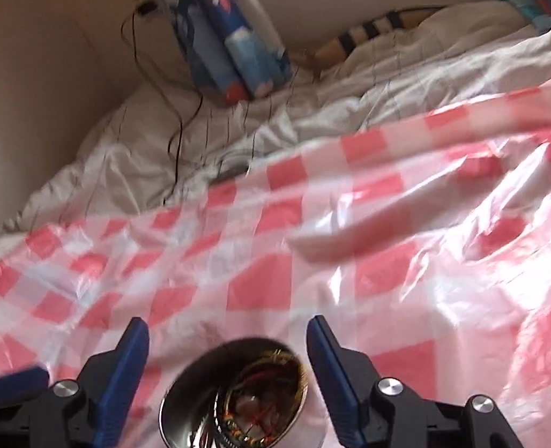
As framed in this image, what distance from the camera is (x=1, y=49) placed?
2.047 feet

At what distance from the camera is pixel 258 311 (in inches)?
10.85

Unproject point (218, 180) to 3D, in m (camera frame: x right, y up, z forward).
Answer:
(-0.099, 0.077, 0.570)

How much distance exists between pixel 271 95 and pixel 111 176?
0.399m

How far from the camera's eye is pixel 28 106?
27.82 inches

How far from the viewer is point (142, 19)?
2.751 feet

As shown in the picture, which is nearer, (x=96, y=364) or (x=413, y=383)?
(x=96, y=364)

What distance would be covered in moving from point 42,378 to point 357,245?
0.921 ft

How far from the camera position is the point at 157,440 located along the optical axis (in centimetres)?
20.5

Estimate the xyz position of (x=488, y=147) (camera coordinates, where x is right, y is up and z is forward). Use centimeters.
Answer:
(23.4, 8.5, 29.9)

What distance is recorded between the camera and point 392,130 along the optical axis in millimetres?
383

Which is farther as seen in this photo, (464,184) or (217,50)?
(217,50)

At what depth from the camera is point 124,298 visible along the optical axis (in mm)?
364

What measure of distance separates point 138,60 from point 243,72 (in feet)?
1.346

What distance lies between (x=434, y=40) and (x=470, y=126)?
38.7cm

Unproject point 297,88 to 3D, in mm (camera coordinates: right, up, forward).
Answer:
(59, 314, 723)

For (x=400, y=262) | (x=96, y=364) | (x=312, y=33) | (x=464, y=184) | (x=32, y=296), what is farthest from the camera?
(x=312, y=33)

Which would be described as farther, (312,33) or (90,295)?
(312,33)

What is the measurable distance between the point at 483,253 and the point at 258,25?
733 millimetres

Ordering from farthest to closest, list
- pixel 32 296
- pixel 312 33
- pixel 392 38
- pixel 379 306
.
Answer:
pixel 312 33 > pixel 392 38 > pixel 32 296 > pixel 379 306

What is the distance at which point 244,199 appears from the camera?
462 millimetres

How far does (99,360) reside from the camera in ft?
0.280

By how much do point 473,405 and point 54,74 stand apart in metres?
1.169
